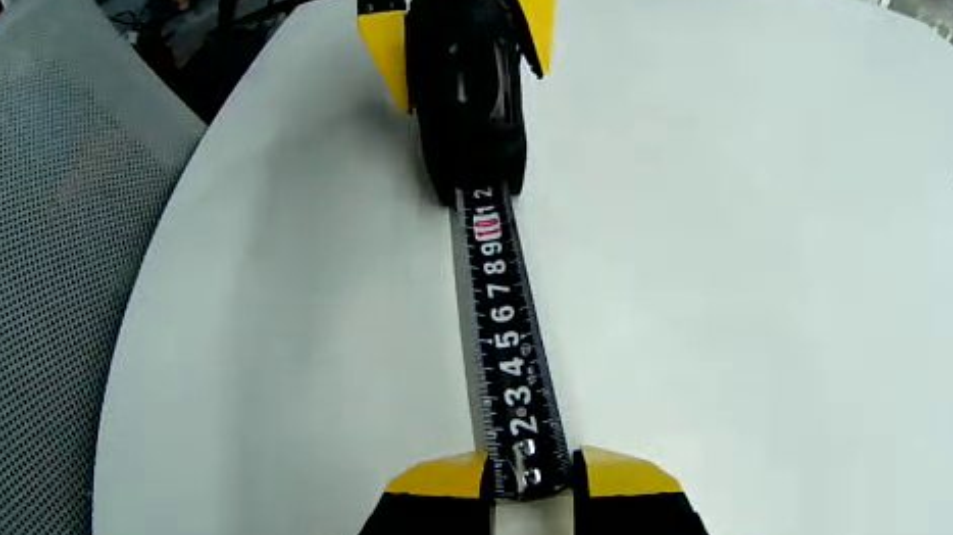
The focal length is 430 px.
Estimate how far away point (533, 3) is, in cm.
17.2
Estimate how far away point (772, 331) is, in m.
0.149
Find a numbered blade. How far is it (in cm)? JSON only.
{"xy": [511, 380], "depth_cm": 13.1}
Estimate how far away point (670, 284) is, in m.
0.165
